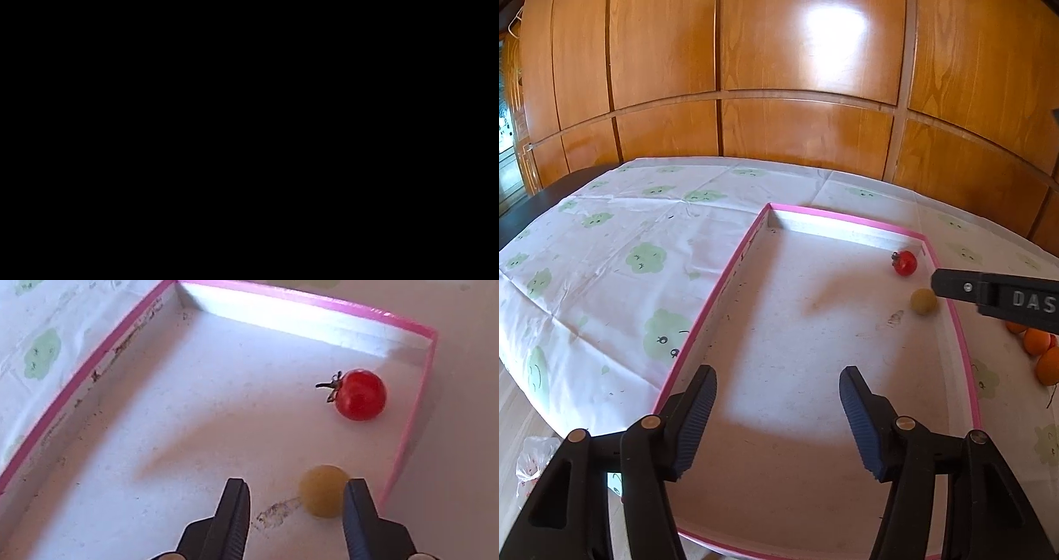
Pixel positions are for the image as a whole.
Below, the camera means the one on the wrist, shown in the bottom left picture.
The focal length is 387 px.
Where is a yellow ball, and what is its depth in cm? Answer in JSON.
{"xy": [324, 490], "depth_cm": 16.4}
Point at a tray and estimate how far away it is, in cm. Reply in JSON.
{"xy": [103, 382], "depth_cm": 22.8}
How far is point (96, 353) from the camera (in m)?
0.22
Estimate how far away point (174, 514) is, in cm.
17.9
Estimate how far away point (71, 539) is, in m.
0.17
